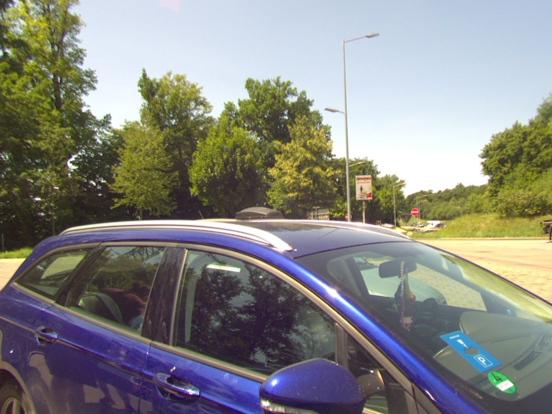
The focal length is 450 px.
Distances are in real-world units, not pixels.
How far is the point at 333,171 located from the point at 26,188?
17.1 metres

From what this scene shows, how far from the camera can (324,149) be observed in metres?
24.5

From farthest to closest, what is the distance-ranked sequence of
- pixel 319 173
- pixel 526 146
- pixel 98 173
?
pixel 526 146 > pixel 98 173 > pixel 319 173

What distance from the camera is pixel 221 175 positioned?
3448 cm

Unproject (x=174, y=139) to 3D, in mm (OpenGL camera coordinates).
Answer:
(-9814, 6337, -43970)

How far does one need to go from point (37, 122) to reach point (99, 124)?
45.1 ft

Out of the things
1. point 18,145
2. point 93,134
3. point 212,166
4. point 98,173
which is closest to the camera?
point 18,145

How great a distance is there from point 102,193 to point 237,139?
1238 cm

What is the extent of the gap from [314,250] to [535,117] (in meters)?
66.8

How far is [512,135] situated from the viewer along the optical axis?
47.4 metres

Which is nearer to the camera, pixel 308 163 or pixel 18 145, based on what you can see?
pixel 308 163

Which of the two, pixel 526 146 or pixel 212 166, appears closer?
pixel 212 166

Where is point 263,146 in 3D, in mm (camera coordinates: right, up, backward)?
(-1874, 9011, -69161)

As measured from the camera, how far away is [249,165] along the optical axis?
115 feet

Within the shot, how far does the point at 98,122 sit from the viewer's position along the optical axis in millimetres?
43725

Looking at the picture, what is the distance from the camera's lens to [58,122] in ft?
105

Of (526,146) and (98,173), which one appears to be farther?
(526,146)

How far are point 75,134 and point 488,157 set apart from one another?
41.6 meters

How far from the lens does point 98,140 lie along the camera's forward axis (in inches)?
1554

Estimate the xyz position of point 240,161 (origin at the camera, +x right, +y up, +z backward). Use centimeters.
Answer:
(-277, 343, -3519)

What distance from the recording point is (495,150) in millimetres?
47611

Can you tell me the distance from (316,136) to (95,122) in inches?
1077

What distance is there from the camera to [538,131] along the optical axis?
46353mm
